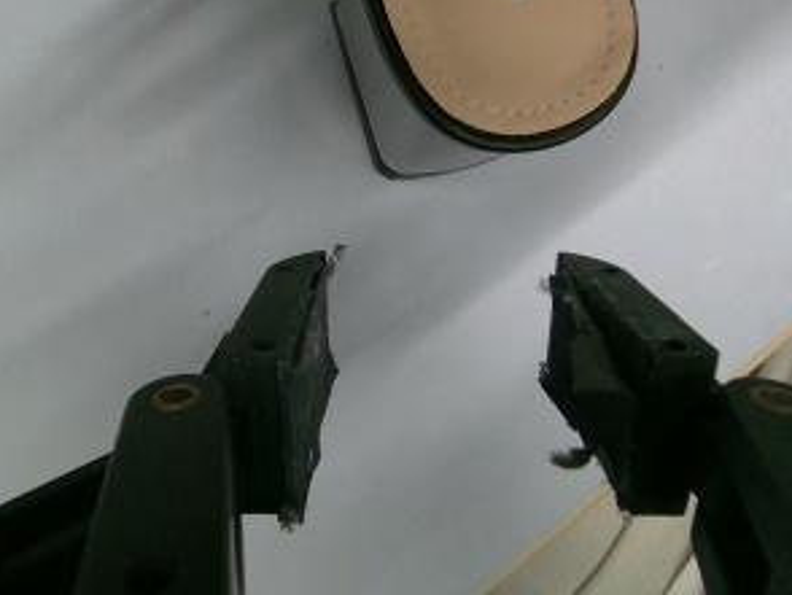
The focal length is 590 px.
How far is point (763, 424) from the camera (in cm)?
6.5
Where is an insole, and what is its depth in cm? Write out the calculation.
Position in the image: (510, 17)
Edge pixels: (400, 41), (634, 41)
Apparent size = 634 - 400 = 234 px
Real size ≈ 5.2 cm
Depth = focal length · real size / apparent size = 590 · 5.2 / 234 = 13.1 cm
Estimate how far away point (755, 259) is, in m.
0.180
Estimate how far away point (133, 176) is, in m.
0.154
